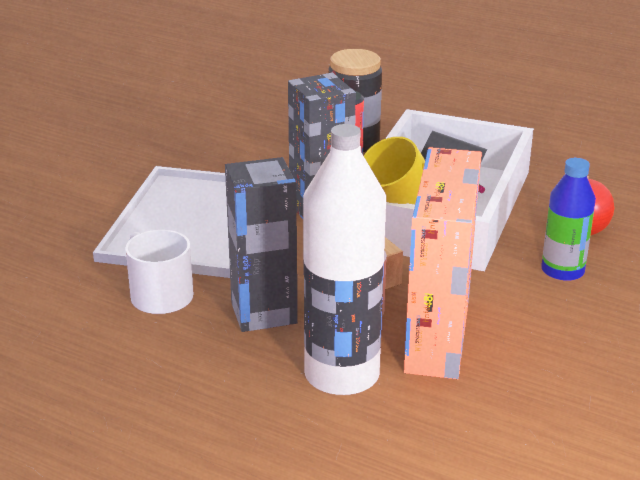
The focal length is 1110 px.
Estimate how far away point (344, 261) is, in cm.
117.0
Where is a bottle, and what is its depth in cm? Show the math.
Location: (343, 269)
Opposite edges: (304, 259), (383, 259)
Size in pixels = 383 - 304 = 79 px
True size ≈ 8.5 cm
Depth = focal length · true size / size in pixels = 1110 · 8.5 / 79 = 119.4 cm
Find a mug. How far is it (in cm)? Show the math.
Location: (159, 278)
Opposite edges: (156, 230), (162, 313)
Size in pixels = √((162 - 156)² + (313 - 230)²) = 83 px
True size ≈ 11.1 cm
Depth = focal length · true size / size in pixels = 1110 · 11.1 / 83 = 148.4 cm
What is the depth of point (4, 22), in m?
2.279
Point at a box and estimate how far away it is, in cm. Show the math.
Location: (441, 262)
Opposite edges: (430, 375), (450, 149)
Size in pixels = √((450 - 430)² + (375 - 149)²) = 227 px
True size ≈ 26.7 cm
Depth = focal length · true size / size in pixels = 1110 · 26.7 / 227 = 130.6 cm
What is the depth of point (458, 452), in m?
1.182
